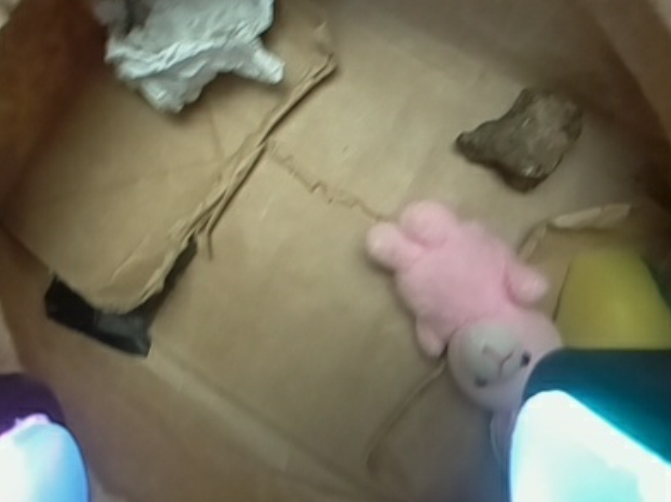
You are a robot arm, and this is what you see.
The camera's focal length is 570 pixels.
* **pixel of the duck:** no duck in this image
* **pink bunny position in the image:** (x=465, y=291)
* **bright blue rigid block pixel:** not found
